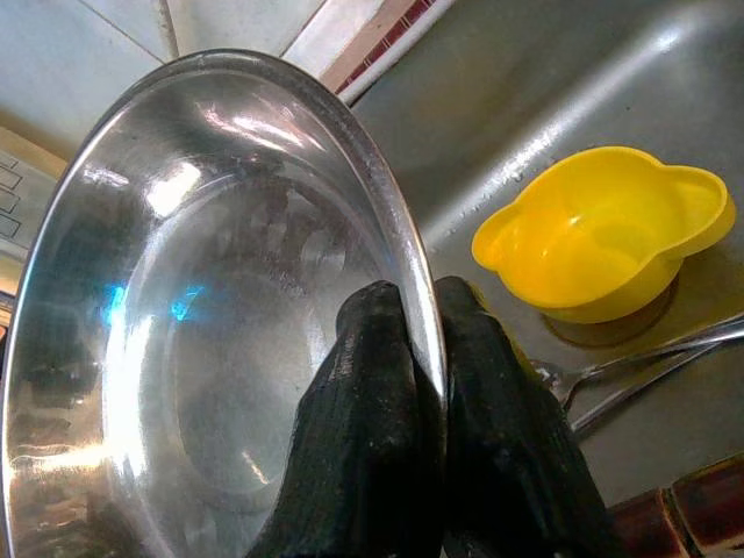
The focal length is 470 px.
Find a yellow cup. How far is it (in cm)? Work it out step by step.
Pixel: (598, 243)
Edges: (552, 165), (662, 293)
Size in pixels = sqrt((662 - 552)^2 + (293 - 165)^2) = 169 px
Actual size ≈ 10.1 cm
Distance = focal length * actual size / size in pixels = 470 * 10.1 / 169 = 28.1 cm
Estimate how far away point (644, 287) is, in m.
0.248
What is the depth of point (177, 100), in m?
0.141
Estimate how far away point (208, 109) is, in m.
0.141
